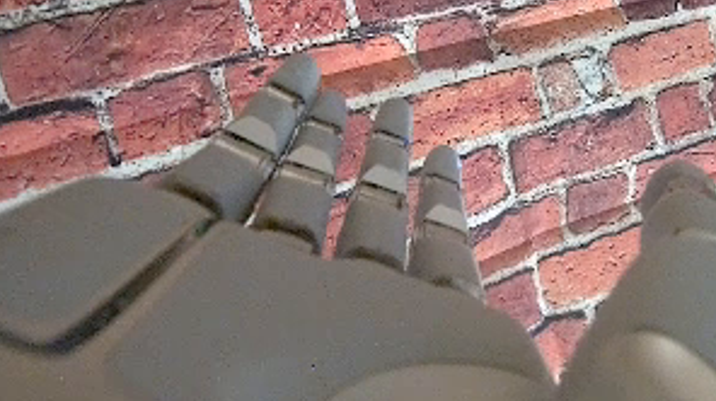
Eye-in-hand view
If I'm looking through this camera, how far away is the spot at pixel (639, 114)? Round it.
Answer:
0.58 meters
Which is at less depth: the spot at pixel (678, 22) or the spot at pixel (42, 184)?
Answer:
The spot at pixel (42, 184)
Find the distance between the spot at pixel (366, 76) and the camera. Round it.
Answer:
0.52 meters
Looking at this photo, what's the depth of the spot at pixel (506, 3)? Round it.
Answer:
0.55 meters
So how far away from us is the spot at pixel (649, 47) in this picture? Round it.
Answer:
0.58 meters
